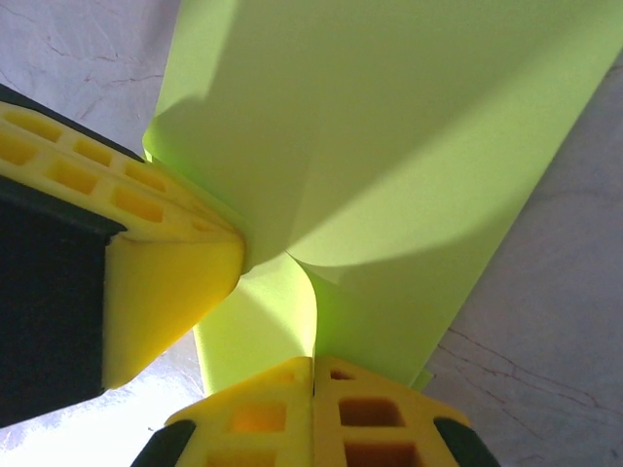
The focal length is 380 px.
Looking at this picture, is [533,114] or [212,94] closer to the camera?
[533,114]

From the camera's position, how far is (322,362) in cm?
8.5

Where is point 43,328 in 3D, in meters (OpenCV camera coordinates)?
(-0.044, 0.016, 0.063)

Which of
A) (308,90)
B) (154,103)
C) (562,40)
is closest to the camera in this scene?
(562,40)

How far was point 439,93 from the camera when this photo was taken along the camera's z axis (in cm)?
7.1

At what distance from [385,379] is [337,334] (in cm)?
1.6

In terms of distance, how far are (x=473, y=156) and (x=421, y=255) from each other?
0.070ft

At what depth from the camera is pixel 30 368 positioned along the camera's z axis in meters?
0.07

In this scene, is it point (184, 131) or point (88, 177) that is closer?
point (88, 177)

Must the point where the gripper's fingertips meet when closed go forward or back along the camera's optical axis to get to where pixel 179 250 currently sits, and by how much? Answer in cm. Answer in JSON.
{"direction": "back", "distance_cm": 1.9}

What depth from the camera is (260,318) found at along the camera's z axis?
0.10 metres

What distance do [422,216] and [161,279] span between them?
0.05m

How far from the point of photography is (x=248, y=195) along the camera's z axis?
9.7 centimetres

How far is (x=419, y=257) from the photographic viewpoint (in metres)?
0.08

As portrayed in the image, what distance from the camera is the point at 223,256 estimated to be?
3.48 inches

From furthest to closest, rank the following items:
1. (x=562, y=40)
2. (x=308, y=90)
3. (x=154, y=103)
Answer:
(x=154, y=103) → (x=308, y=90) → (x=562, y=40)

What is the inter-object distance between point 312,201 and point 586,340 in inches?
2.29

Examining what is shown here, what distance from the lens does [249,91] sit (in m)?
0.09

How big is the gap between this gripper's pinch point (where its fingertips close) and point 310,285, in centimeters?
2.3

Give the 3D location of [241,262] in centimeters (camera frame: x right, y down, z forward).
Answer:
(-1.7, 0.7, 9.7)

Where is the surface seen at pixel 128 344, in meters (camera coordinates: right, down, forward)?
(-0.034, 0.021, 0.072)

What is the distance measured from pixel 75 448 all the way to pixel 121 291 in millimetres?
146

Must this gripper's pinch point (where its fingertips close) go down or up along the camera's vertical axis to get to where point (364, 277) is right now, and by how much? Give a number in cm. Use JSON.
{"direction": "up", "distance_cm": 2.6}

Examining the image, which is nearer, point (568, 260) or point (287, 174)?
point (568, 260)

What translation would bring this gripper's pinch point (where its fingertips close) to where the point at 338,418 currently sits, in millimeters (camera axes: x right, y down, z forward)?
(4, -4, -29)

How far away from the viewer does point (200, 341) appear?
0.11 meters

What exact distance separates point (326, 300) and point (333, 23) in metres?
0.06
